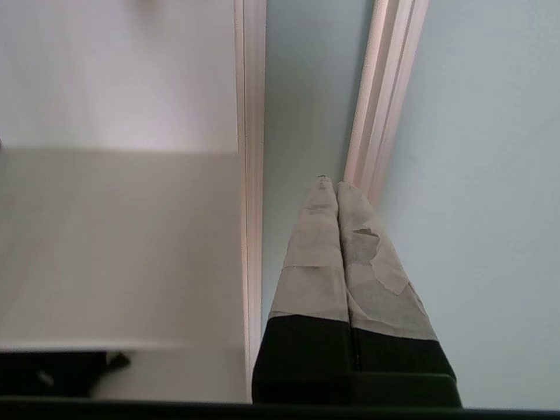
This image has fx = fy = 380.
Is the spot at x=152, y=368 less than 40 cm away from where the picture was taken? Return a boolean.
False
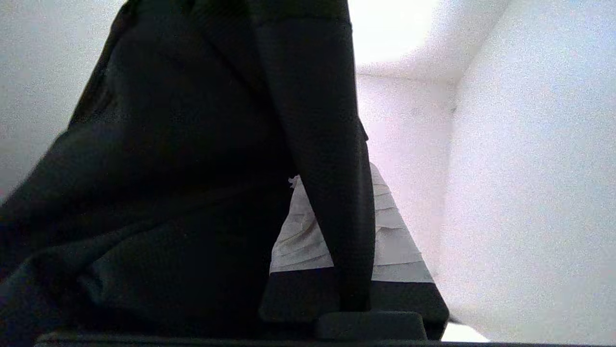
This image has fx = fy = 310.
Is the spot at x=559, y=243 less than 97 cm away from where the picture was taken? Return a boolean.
True
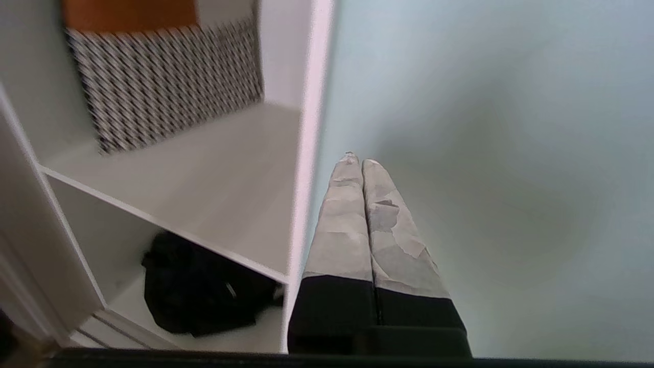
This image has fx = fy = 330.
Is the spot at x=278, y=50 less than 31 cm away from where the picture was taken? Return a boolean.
False
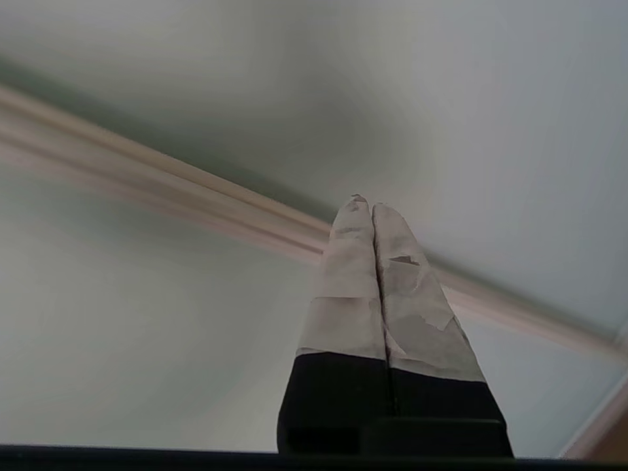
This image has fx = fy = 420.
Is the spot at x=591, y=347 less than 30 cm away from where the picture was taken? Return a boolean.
False
